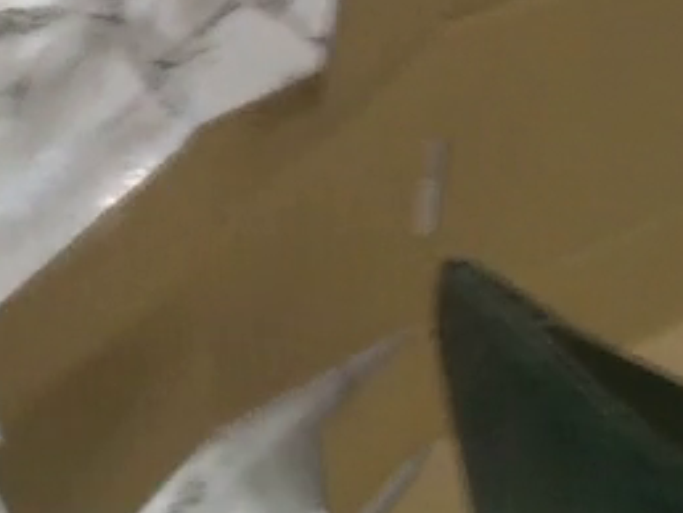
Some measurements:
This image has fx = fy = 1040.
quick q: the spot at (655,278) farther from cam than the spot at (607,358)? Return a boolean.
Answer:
true
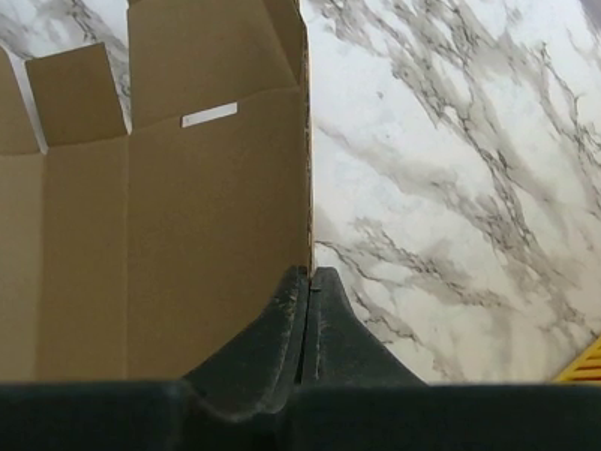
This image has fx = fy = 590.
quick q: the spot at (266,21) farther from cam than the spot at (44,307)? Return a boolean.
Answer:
false
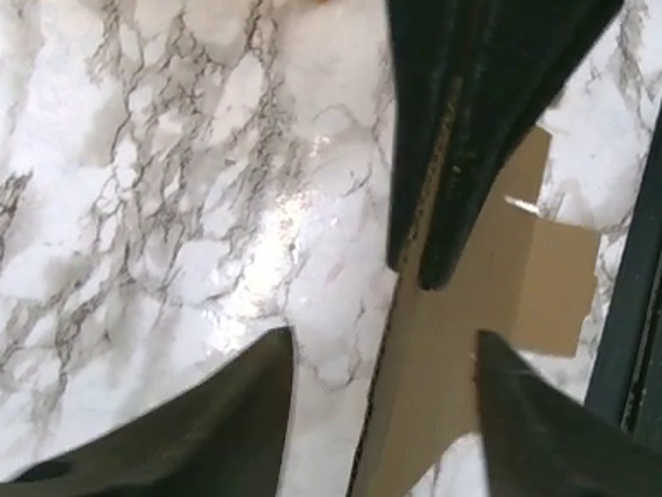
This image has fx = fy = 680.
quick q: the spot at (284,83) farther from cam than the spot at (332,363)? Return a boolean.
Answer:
true
